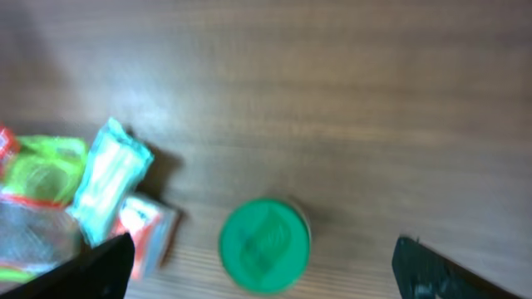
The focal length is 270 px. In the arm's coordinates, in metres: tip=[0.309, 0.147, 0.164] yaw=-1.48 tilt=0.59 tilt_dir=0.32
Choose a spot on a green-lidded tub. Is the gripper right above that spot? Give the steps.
Green-lidded tub: at (264, 235)
Going straight down, the gripper lands at: (283, 218)
Gap right in the image ≈ -0.013 m
Gap up in the image ≈ -0.012 m
Image right, in the arm's axes = (cos(yaw), sin(yaw)) = (cos(-1.48), sin(-1.48)) = (0.091, -0.996)
Image up, in the arm's axes = (-sin(yaw), cos(yaw)) = (0.996, 0.091)
Move = gap right × image right + gap up × image up = -0.013 × (0.091, -0.996) + (-0.012) × (0.996, 0.091) = (-0.013, 0.012) m
New position = tip + move = (0.309, 0.147) + (-0.013, 0.012) = (0.296, 0.159) m
Distance to move = √((-0.013)² + 0.012²) = 0.018 m
Lined up (within 0.02 m)? 0.018 < 0.02, so yes
